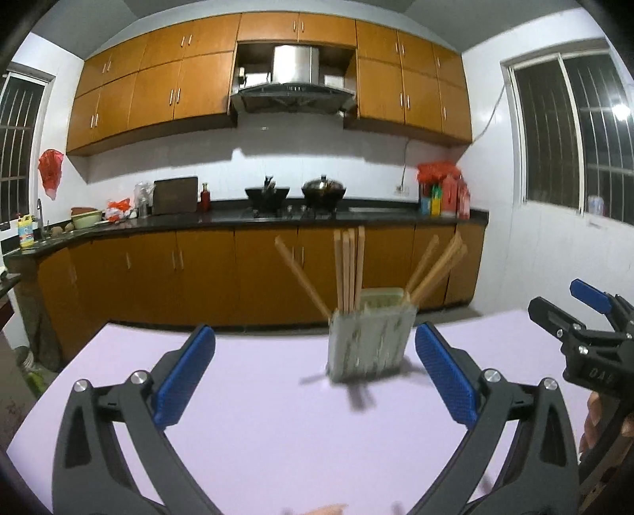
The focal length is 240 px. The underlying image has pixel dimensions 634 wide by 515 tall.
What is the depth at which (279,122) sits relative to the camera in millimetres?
1780

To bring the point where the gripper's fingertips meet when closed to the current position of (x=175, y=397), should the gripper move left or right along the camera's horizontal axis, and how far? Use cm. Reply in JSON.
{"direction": "left", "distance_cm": 5.0}

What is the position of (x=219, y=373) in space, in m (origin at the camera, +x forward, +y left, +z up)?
(0.378, 0.173, -0.206)

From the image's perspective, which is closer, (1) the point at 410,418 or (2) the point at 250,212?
(1) the point at 410,418

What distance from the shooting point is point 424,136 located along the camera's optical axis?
1.846 metres

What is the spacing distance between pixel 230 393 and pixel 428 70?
2439 mm

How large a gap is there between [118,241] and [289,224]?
1.204 metres

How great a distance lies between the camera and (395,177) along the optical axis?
2.062 m

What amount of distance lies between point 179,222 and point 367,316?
1.467m

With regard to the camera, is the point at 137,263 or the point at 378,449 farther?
the point at 137,263

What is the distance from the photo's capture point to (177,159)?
67.05 inches

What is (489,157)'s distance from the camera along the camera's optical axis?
1556 mm

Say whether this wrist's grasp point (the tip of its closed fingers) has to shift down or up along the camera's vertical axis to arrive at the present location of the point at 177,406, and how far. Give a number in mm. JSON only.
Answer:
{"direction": "down", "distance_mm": 19}

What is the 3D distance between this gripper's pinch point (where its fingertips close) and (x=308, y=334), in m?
1.562

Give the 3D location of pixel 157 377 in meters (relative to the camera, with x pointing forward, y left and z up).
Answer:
(0.066, 0.057, -0.043)

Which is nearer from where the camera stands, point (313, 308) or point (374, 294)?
point (374, 294)

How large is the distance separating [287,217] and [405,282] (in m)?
0.955

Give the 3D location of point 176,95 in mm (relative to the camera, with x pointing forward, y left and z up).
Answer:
(1233, 1003, 1173)

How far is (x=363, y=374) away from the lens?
1.232 feet

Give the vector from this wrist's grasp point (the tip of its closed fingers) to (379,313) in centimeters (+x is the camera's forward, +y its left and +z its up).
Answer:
(20.7, -9.1, -4.5)

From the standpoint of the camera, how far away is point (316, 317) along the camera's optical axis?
164.0 centimetres

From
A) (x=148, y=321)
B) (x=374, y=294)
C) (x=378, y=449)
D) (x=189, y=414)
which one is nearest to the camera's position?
(x=378, y=449)

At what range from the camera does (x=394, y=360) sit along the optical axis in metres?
0.382

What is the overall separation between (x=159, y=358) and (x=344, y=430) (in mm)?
373

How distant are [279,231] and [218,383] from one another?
45.43 inches

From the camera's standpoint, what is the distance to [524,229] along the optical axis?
1.295m

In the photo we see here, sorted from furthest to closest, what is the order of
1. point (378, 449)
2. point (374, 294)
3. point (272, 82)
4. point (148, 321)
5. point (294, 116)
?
point (294, 116) > point (148, 321) > point (272, 82) > point (374, 294) > point (378, 449)
